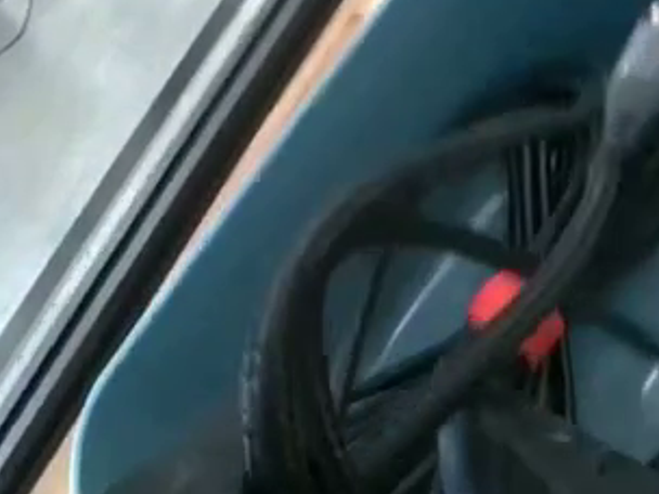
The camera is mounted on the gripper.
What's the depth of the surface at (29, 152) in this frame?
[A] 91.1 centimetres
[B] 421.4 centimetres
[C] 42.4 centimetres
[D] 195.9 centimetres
D
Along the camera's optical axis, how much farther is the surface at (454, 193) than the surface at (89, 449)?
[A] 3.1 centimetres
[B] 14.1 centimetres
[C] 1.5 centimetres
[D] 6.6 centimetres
D
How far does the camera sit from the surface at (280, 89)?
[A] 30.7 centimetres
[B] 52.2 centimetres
A
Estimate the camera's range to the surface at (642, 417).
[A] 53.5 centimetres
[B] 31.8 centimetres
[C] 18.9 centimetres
C
